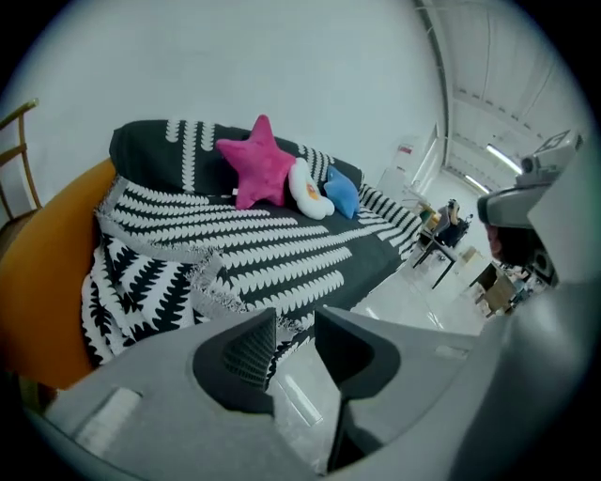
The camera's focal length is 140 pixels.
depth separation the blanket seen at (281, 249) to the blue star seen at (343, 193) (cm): 37
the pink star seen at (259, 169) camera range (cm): 44
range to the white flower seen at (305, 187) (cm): 60
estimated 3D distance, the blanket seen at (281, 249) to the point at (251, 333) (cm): 31
